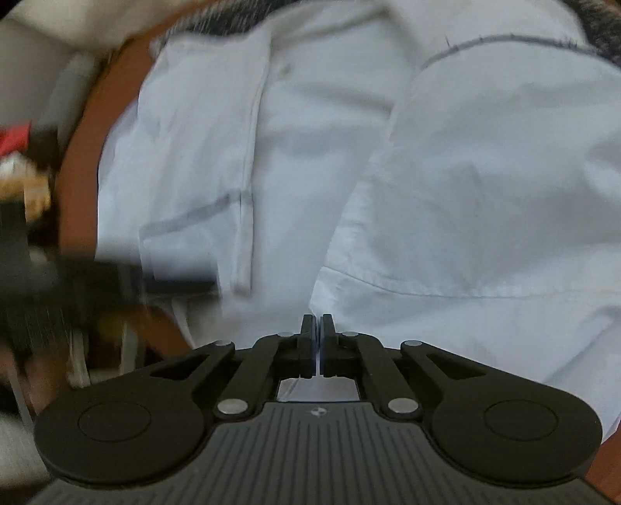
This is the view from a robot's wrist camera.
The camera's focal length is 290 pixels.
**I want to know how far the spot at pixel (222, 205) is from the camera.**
Approximately 220 millimeters.

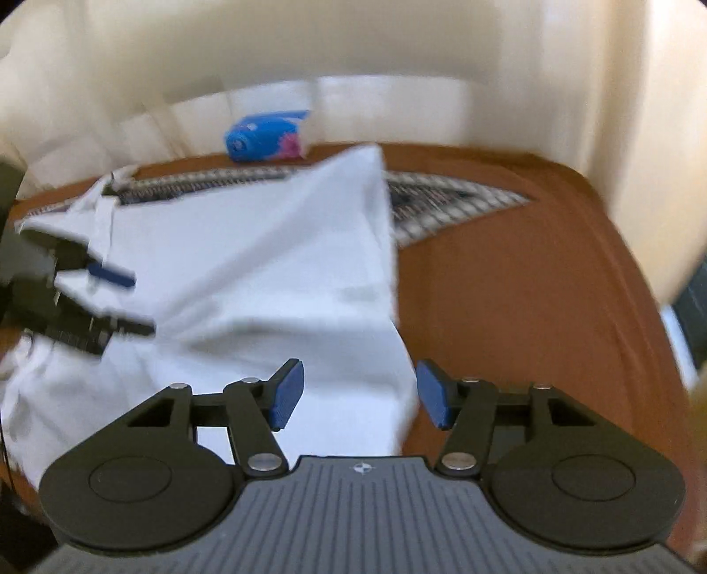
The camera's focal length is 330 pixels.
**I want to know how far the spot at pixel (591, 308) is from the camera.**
Approximately 283 millimeters.

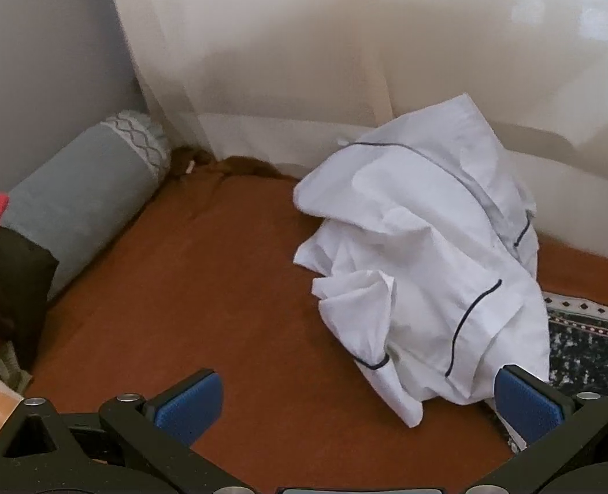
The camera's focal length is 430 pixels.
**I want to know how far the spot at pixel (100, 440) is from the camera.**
Approximately 87 millimeters.

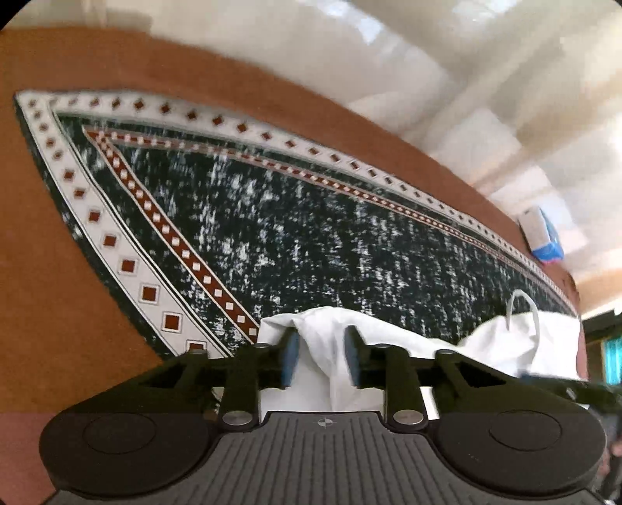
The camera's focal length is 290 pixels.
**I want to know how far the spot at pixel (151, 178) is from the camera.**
Approximately 152 millimeters.

